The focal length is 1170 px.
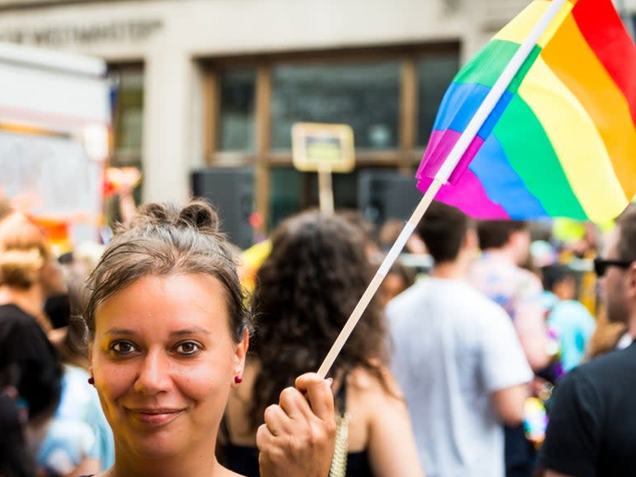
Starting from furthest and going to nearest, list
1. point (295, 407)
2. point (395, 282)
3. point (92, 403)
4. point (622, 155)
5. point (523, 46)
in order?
point (395, 282), point (92, 403), point (622, 155), point (523, 46), point (295, 407)

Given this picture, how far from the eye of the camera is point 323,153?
560 inches

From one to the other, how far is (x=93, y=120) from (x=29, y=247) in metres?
6.75

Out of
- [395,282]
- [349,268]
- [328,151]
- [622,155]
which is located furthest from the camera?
[328,151]

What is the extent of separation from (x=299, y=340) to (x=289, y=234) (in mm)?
365

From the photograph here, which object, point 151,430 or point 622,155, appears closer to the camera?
point 151,430

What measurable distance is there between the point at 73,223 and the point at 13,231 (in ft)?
20.0

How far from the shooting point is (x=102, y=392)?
1.80 metres

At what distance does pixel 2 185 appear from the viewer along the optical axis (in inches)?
421

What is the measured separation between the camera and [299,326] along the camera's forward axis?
11.4 ft

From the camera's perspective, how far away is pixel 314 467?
5.49 ft

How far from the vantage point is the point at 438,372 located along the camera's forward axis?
453 centimetres

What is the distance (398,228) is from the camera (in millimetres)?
7295

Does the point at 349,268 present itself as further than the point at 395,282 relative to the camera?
No

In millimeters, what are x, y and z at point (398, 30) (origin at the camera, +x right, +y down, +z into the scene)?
(1172, -3041, 17157)

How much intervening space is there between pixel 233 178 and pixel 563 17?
758cm

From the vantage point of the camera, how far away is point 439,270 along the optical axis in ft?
15.5

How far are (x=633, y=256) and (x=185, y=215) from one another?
1.65 m

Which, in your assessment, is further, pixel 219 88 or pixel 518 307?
pixel 219 88

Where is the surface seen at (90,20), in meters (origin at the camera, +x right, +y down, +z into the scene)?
(-3.81, -3.66, 19.78)

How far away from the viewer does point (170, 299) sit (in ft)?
5.91

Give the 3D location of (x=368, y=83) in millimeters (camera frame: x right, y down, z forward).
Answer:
(774, -2363, 17912)

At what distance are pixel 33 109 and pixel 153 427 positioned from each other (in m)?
9.73
